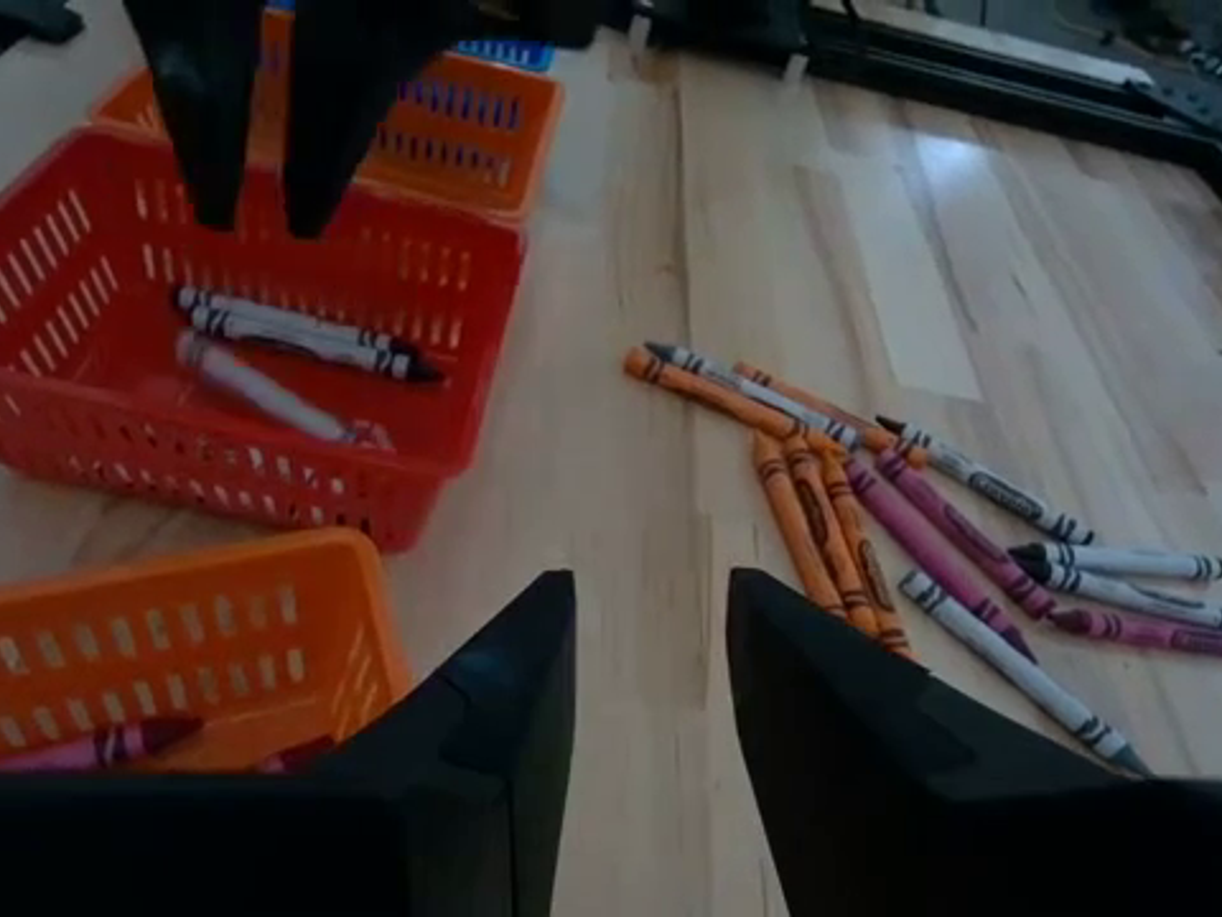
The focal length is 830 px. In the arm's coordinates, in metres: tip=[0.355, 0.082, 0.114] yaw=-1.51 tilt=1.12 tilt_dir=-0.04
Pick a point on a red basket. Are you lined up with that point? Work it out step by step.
Red basket: pixel (128, 436)
Where the gripper would land, going straight down: (505, 887)
Error right in the picture ≈ -0.112 m
Error up in the picture ≈ 0.092 m
Picture right, in the arm's axes = (cos(yaw), sin(yaw)) = (cos(-1.51), sin(-1.51)) = (0.061, -0.998)
Picture up, in the arm's axes = (-sin(yaw), cos(yaw)) = (0.998, 0.061)
Move = error right · picture right + error up · picture up = -0.112 · (0.061, -0.998) + 0.092 · (0.998, 0.061) = (0.085, 0.117) m
New position = tip + move = (0.355, 0.082) + (0.085, 0.117) = (0.440, 0.199) m
Distance to move = √(0.085² + 0.117²) = 0.145 m
Lined up (within 0.02 m)? 0.145 ≥ 0.02, so no
